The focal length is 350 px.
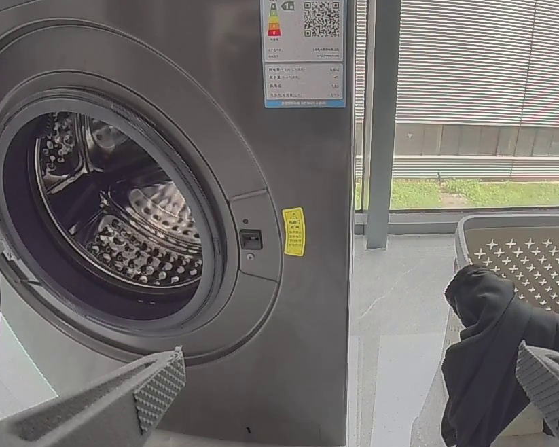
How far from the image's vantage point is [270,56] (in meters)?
0.258

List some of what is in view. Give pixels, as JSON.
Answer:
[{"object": "drum", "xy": [120, 207]}]

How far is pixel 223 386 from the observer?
0.507m

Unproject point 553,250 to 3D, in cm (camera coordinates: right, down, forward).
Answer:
(52.4, 6.7, 55.9)

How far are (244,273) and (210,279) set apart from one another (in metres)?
0.042

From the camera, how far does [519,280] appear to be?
0.608m

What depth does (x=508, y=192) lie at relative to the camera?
3.648 feet

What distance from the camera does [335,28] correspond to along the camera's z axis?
0.239m

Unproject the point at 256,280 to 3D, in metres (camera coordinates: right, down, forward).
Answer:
(-0.026, 0.063, 0.391)

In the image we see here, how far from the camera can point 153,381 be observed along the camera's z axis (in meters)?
0.095

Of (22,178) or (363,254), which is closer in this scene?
(22,178)

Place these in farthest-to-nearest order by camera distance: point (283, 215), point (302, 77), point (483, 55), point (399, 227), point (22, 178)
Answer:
point (399, 227), point (483, 55), point (22, 178), point (283, 215), point (302, 77)

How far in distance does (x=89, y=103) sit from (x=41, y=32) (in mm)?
88

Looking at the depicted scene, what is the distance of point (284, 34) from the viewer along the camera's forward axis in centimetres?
24.8

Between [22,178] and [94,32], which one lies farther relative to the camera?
[22,178]

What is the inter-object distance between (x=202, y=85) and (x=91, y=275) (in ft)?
1.260

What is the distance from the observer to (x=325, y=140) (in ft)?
0.946

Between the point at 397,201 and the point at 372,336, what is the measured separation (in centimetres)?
54.2
